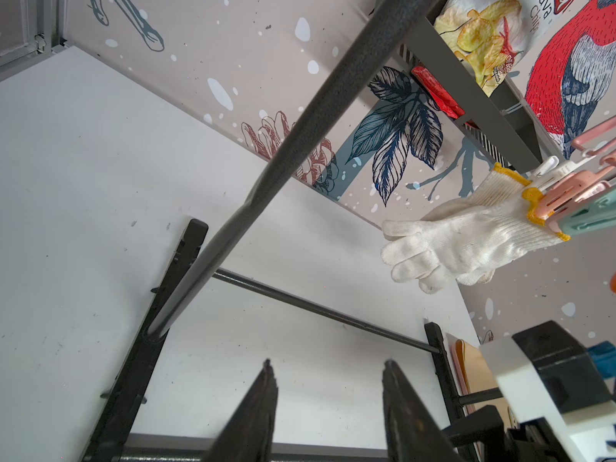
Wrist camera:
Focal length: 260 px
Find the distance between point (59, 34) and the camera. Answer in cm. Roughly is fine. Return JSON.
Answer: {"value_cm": 47}
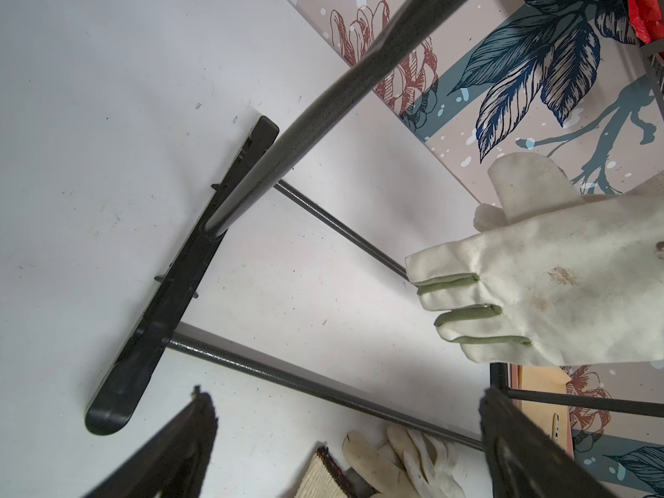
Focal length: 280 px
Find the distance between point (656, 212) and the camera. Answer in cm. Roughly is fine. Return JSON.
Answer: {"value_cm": 17}
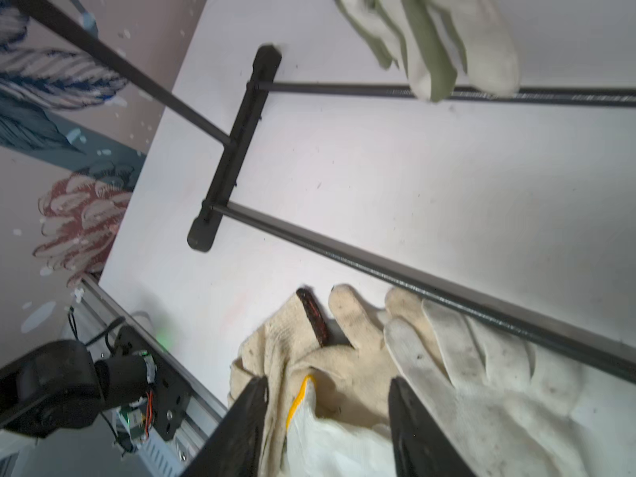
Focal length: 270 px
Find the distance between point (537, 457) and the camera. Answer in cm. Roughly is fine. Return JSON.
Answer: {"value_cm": 19}
